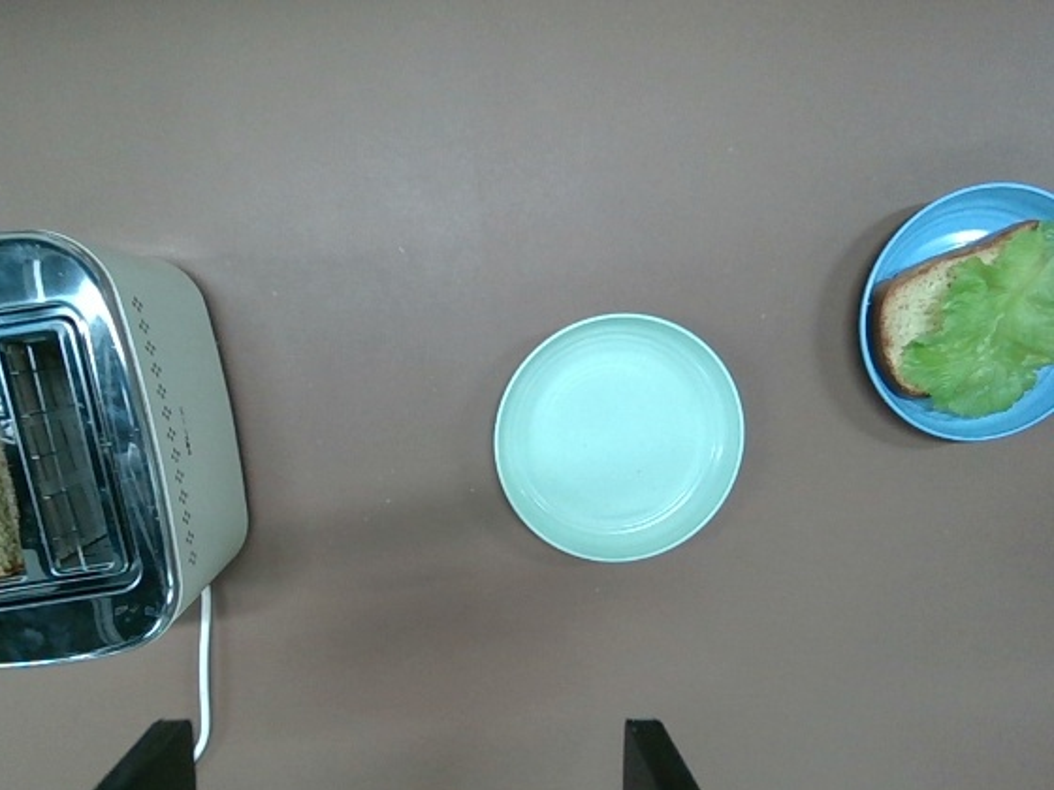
[request] After swapping the green lettuce leaf with the toaster, is the green lettuce leaf on the left or right side of the toaster, as seen by the camera?
[reply] Left
[request] If the camera image is displayed rotated a half-turn, which side, left or right, would the toaster be on relative to the green lettuce leaf?
[reply] Right
